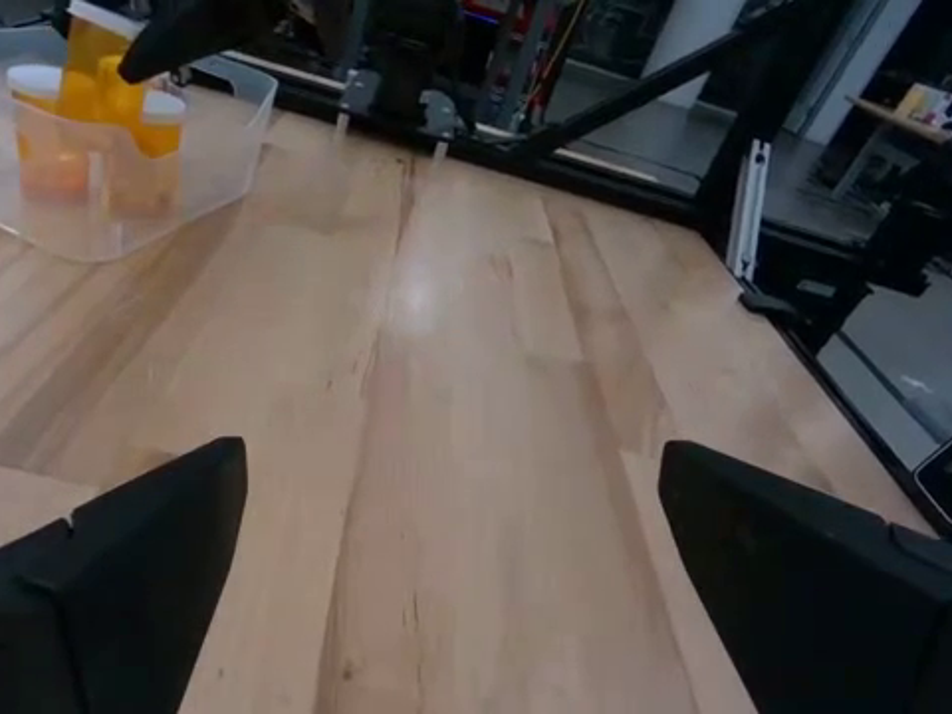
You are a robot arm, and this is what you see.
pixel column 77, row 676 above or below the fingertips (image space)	Below.
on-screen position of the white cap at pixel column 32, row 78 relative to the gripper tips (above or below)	Above.
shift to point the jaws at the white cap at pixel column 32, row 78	8.9 in to the left / 3.3 in up.
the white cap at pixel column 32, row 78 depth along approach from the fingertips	12.0 in.
